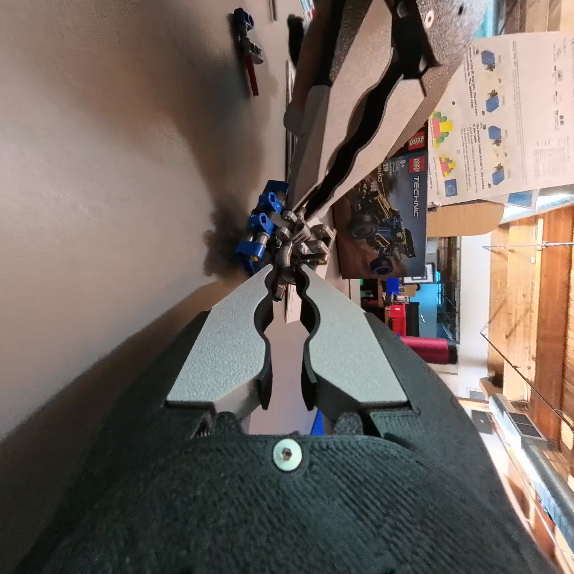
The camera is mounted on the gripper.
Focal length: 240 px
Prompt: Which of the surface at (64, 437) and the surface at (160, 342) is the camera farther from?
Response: The surface at (160, 342) is the farther one.

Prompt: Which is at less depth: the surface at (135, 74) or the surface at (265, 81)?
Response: Closer: the surface at (135, 74)

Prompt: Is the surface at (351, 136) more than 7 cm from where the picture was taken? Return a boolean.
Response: true

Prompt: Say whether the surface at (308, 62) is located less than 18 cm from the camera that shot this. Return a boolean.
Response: true

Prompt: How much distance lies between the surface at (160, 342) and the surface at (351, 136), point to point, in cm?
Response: Just about 16.2 cm.

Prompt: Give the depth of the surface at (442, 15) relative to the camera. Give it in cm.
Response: The depth is 12.3 cm.

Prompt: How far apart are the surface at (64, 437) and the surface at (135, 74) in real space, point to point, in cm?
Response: About 14.2 cm, straight-line.

